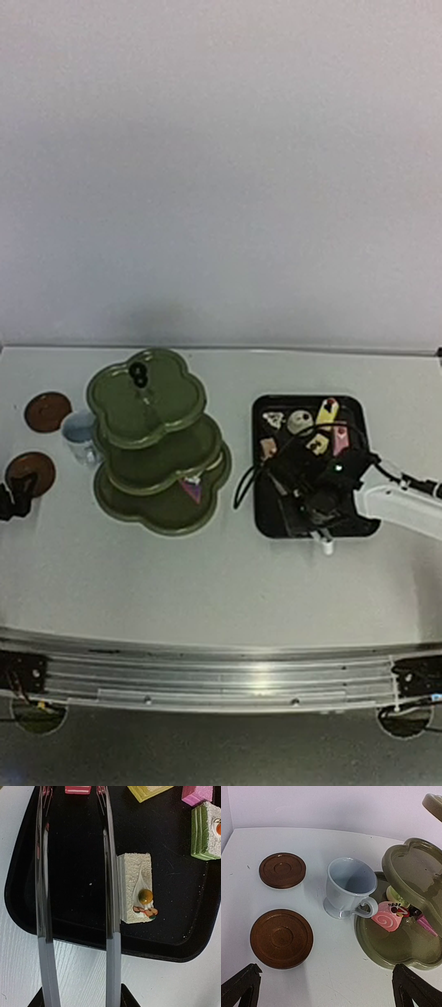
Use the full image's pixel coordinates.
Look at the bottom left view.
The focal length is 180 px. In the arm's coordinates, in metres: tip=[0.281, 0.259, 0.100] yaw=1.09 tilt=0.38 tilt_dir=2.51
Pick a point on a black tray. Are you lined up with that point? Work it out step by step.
Black tray: at (78, 853)
Spot straight below the gripper: (78, 948)
Gap right in the image: about 0.002 m
Gap up in the image: about 0.094 m
Image right, in the arm's axes = (cos(yaw), sin(yaw)) = (cos(1.09), sin(1.09)) = (0.462, 0.887)
Image up, in the arm's axes = (-sin(yaw), cos(yaw)) = (-0.887, 0.462)
Move = gap right * image right + gap up * image up = 0.002 * (0.462, 0.887) + 0.094 * (-0.887, 0.462) = (-0.082, 0.045) m
Target = tip + move = (0.281, 0.259) + (-0.082, 0.045) = (0.199, 0.304) m
Distance to move = sqrt((-0.082)^2 + 0.045^2) = 0.094 m
Lined up (within 0.02 m)? 0.094 >= 0.02, so no
